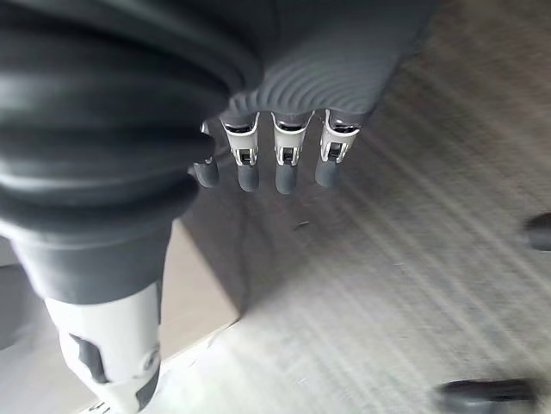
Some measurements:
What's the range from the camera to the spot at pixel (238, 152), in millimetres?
164 mm

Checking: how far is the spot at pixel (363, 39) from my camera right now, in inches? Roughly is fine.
3 in

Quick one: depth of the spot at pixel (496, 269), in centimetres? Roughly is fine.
53 cm

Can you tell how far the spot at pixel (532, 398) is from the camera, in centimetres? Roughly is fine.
52 cm

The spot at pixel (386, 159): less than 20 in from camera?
no

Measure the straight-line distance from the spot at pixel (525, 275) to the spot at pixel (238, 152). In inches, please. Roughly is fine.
25 in

